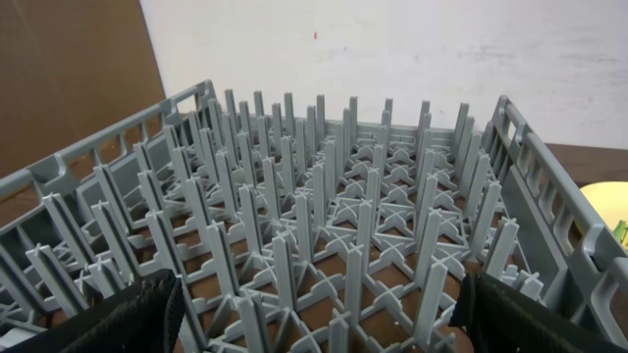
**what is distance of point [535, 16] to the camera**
About 0.462 m

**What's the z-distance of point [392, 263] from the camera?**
About 0.306 m

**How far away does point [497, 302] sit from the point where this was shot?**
About 0.076 m

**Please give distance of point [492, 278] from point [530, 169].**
About 0.306 m

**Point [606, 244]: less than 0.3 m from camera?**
Yes

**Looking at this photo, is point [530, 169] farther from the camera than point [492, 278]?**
Yes

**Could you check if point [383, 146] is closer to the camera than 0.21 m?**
No

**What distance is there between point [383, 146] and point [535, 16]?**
About 0.295 m

